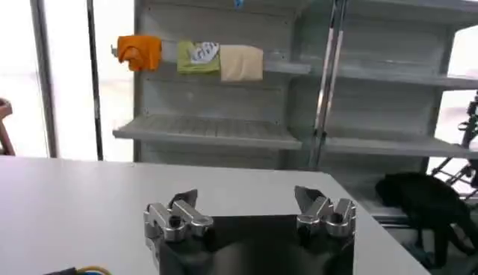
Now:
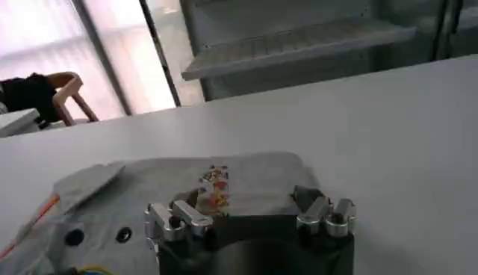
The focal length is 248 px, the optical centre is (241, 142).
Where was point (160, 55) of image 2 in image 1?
[96, 110]
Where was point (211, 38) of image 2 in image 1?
[154, 108]
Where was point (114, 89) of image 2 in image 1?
[46, 126]
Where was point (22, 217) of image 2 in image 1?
out of view
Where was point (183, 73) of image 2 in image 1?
[114, 131]
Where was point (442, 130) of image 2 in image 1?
[234, 212]
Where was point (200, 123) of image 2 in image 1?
[92, 176]
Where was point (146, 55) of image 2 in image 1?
[91, 105]
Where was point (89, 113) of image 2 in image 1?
[5, 143]
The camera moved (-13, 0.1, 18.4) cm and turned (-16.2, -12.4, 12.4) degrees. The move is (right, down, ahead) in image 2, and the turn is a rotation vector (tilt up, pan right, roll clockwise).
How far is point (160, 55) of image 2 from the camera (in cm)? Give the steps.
Same point in image 1: (96, 110)
Lens distortion: small
Corrected for the turn = (96, 110) rotated by (16.2, 12.4, -12.4) degrees = (144, 68)
Shift in x = 144 - 160 = -16 px
Pixels from centre = 144 - 241 = -97 px
Depth = (focal length * move right - pixels from centre * move ahead) / shift = (248 * (-13) - (-97) * 18.4) / (-16) = (-3224 - (-1784.8)) / (-16) = -1439.2 / (-16) = 90.0 cm
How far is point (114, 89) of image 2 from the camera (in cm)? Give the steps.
Same point in image 1: (46, 126)
Lens distortion: small
Corrected for the turn = (46, 126) rotated by (16.2, 12.4, -12.4) degrees = (110, 94)
Shift in y = 94 - 89 = 5 px, too small to triangulate
Depth ≈ 174.6 cm
